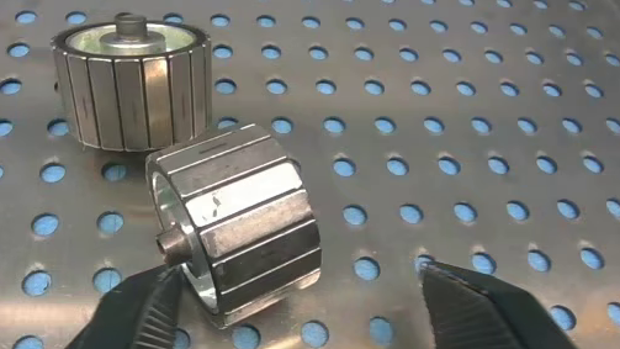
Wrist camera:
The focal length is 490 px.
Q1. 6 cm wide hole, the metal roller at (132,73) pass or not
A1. yes

